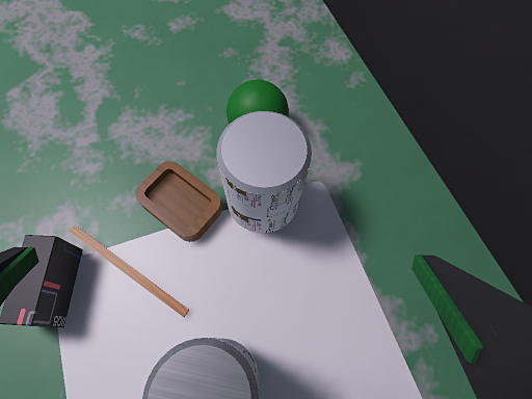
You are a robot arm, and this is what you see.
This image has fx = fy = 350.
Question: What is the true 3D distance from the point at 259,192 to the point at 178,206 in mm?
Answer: 131

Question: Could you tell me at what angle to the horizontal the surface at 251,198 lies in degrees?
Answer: 90

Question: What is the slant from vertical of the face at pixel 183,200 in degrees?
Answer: 90

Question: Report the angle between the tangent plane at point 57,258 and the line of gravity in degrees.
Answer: 0

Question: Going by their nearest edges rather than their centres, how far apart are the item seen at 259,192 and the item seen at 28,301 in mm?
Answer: 149

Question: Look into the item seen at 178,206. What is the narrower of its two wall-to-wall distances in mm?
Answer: 38

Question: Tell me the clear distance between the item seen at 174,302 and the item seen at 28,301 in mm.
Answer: 6

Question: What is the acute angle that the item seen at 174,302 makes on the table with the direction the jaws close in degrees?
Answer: 33

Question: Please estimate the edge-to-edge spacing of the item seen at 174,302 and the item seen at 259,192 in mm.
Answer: 93

